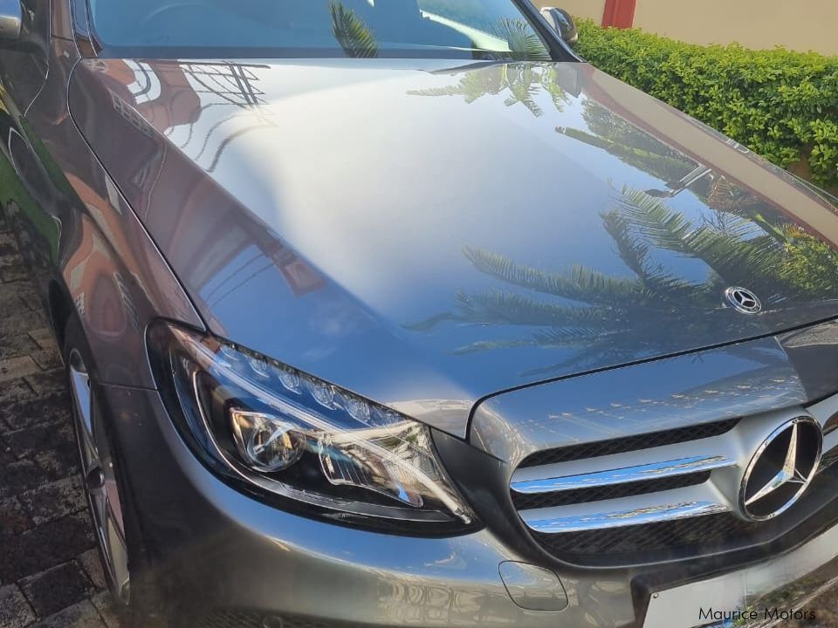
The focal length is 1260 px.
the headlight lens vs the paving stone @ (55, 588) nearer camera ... The headlight lens.
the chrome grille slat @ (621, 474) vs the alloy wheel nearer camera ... The chrome grille slat.
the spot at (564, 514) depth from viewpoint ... 5.9 feet.
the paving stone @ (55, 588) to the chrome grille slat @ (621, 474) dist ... 3.8 feet.
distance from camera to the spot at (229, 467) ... 5.8 feet.
